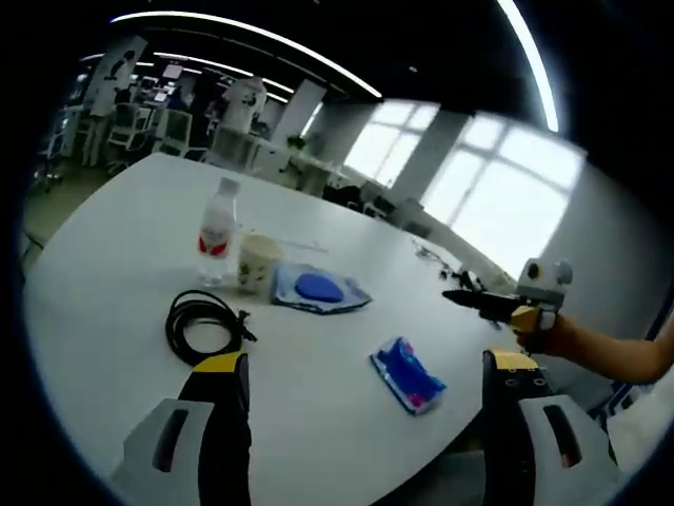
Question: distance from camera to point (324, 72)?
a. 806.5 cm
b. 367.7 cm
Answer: b

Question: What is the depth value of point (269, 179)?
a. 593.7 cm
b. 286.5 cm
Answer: b

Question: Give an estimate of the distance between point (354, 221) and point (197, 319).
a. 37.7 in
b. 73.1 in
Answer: a

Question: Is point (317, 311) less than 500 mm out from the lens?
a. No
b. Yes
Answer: b

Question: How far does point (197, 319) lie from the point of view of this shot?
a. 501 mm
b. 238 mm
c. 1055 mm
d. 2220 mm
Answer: b

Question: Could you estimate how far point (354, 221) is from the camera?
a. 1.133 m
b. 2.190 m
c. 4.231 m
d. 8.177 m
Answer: a

